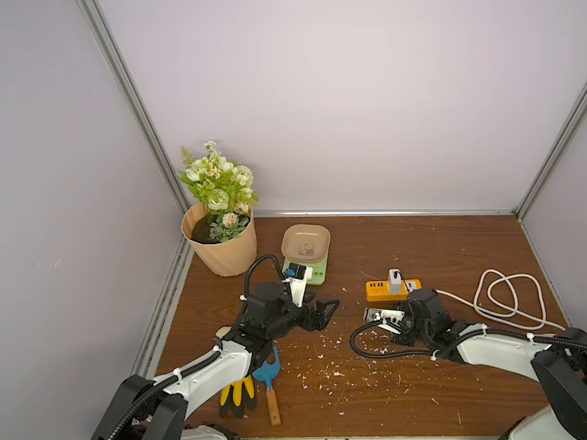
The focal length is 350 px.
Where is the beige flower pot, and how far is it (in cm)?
(225, 239), 92.1 cm
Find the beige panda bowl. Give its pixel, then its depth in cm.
(301, 243), 110.3 cm
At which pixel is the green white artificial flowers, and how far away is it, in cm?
(224, 190), 91.8 cm
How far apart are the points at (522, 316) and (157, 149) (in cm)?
115.3
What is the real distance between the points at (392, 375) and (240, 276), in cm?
53.7
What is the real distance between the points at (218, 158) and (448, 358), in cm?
74.2
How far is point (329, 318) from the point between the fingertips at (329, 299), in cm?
7.3
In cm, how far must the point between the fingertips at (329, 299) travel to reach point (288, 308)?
12.8
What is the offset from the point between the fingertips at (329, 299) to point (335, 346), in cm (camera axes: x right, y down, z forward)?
1.4, 13.5, 7.5
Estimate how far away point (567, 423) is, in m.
0.474
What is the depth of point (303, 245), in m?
1.101
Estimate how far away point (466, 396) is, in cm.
84.1
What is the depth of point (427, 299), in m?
0.708
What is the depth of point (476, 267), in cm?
109.1
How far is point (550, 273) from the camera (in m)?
1.122
